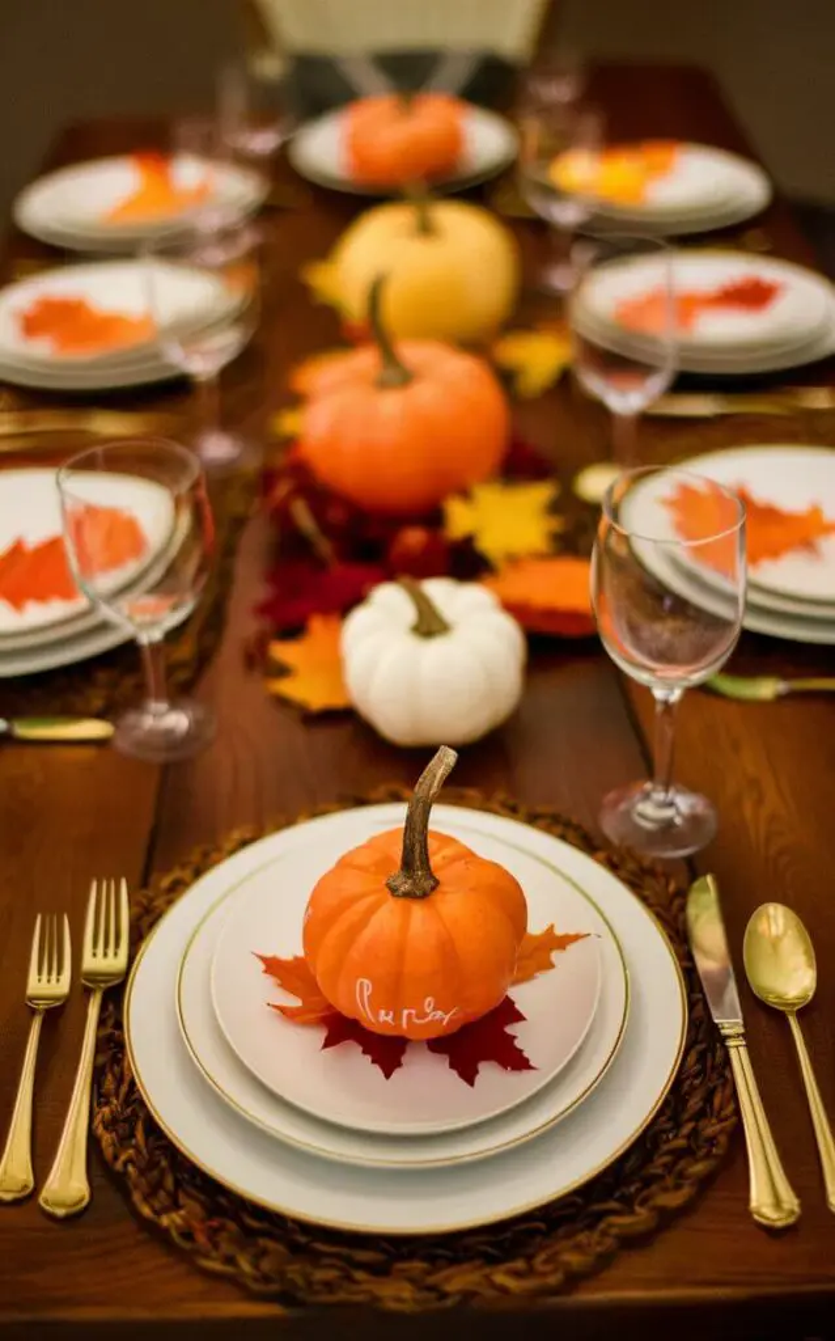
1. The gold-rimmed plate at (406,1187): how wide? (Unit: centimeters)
around 26.2 cm
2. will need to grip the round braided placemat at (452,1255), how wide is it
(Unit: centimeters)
around 28.5 cm
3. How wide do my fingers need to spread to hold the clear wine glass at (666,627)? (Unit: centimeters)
around 8.0 cm
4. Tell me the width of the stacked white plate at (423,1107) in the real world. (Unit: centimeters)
around 26.7 cm
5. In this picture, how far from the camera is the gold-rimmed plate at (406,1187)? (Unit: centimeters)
around 106.8 cm
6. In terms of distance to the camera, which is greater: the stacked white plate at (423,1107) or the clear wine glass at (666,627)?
the clear wine glass
